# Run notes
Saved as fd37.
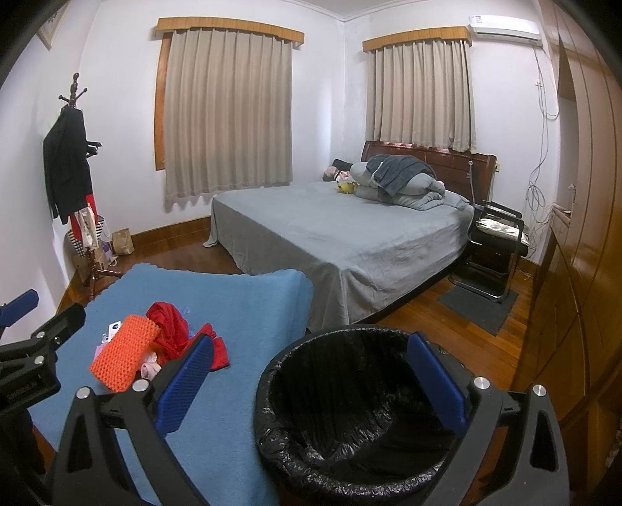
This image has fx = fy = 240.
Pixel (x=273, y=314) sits 51.0cm from the camera.
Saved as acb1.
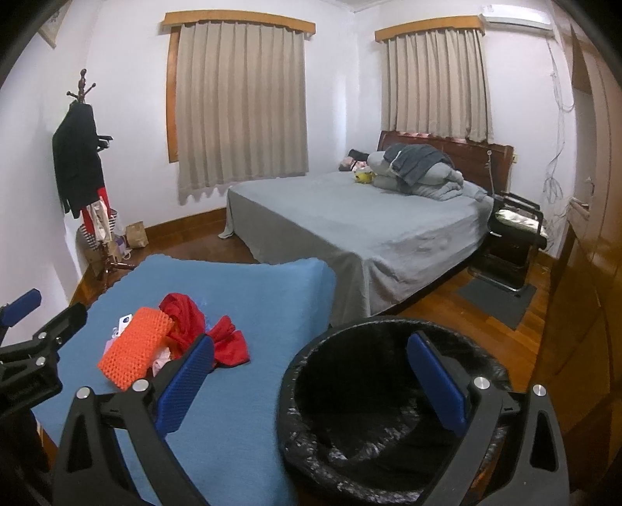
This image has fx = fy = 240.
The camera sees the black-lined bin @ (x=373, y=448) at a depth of 34.4cm.
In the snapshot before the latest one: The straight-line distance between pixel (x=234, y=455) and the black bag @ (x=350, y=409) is 27.5cm.
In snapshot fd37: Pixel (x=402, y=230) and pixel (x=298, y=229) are 54.3cm apart.
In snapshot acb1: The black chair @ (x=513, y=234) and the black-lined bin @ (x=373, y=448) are 155.3cm apart.
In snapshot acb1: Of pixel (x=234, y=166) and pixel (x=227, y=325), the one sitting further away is pixel (x=234, y=166).
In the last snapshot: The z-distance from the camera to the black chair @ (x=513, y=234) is 114.5cm.
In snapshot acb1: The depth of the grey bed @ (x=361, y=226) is 99.5cm.
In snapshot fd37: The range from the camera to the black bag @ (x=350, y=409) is 42.7cm.
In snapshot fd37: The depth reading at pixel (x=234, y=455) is 22.6cm.
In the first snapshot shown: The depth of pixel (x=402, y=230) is 118.5cm.
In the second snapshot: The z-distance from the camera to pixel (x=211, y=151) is 217.5cm.
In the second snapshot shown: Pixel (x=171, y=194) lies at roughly 217.1cm from the camera.
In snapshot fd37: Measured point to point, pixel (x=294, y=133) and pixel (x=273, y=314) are 293.2cm apart.
